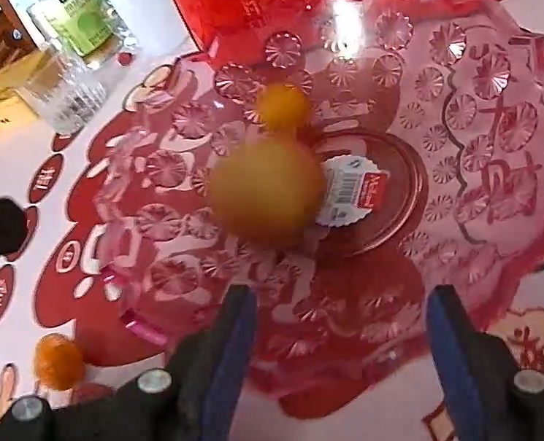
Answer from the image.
the spot at pixel <499, 427> distance to camera: 2.6 inches
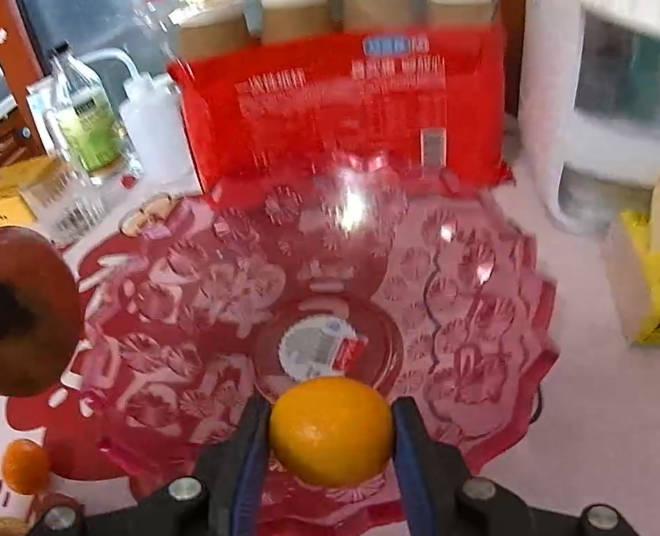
the spot at pixel <649, 97> distance to camera: 8.7 inches
